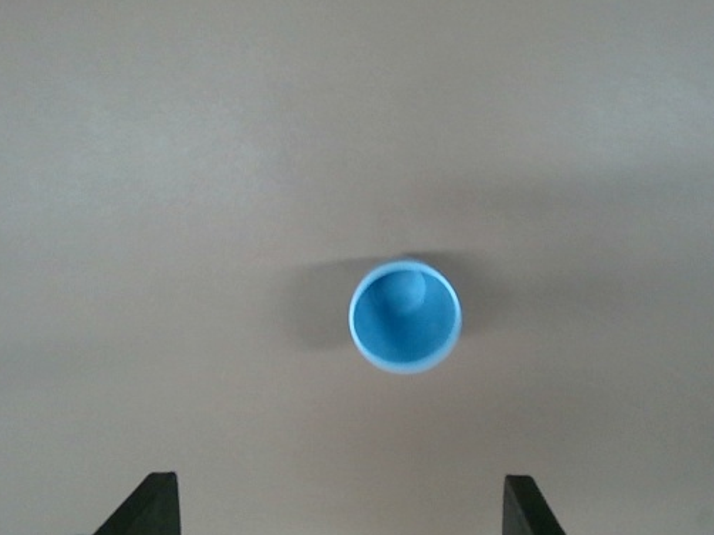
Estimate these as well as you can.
How far into the scene is point (192, 366), counting from the camera? -> Around 49.8 centimetres.
how far away is point (485, 225) from the camera in this shot -> Around 47.8 centimetres.
What's the length of the vector from point (282, 174) to point (145, 171)? -> Around 11.3 centimetres.
Give me the depth of point (282, 174). -> Around 47.0 centimetres.
